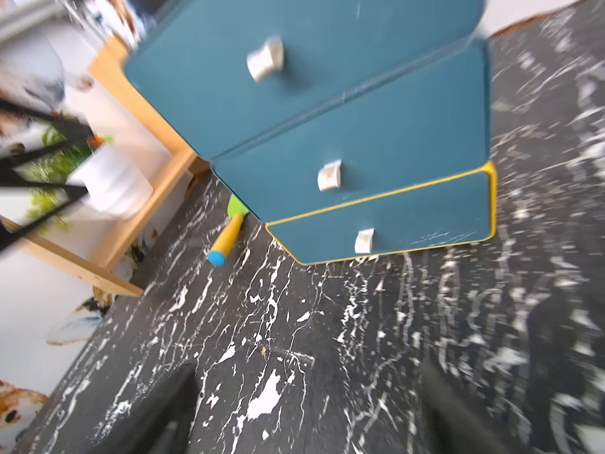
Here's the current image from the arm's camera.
Q1. Answer this for the image: the spot at 222,25 closer to the camera than the spot at 163,387?
A1. No.

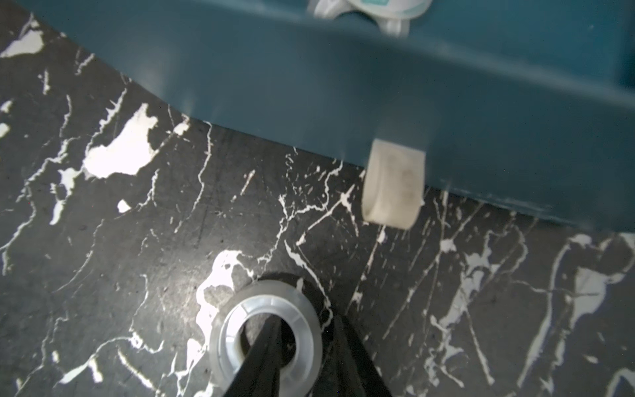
Q2. Answer this for the image: the spot at 238,22 closer to the camera than the spot at 429,291?
A2. Yes.

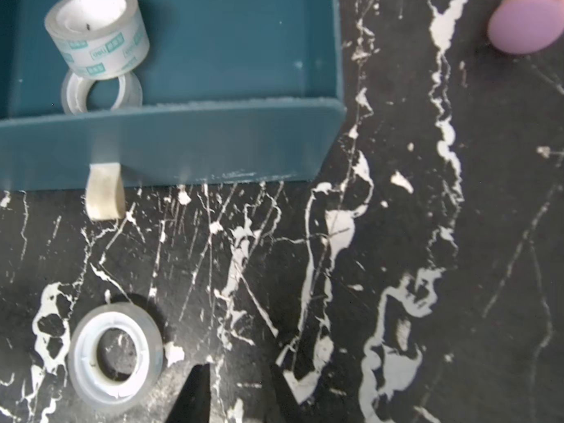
Q3. Answer this for the image: the spot at 131,421 closer to the camera than the spot at 19,54?
A3. Yes.

